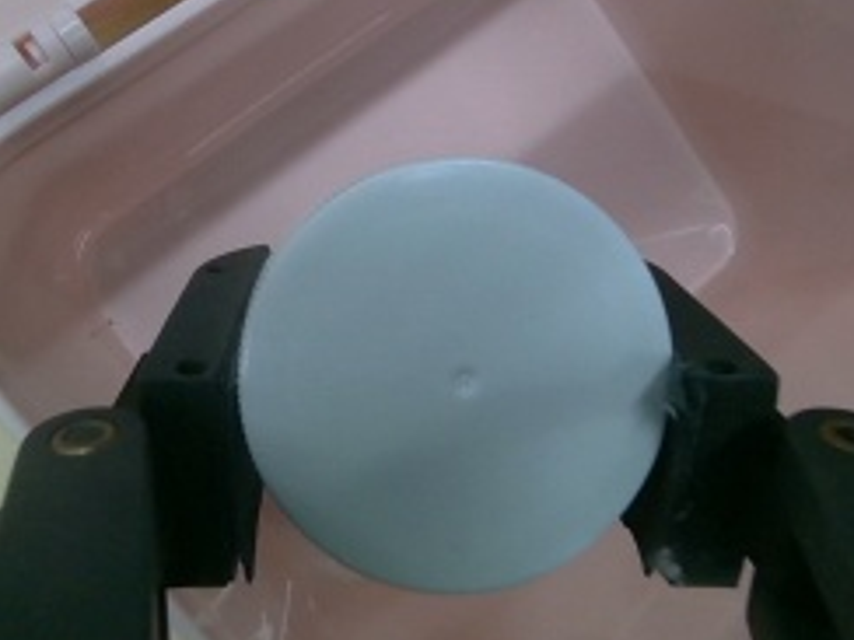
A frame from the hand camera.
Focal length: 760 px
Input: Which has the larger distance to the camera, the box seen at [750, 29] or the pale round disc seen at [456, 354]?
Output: the box
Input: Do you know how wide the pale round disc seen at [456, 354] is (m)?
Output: 0.05 m
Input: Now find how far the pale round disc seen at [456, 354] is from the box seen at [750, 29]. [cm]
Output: 20 cm
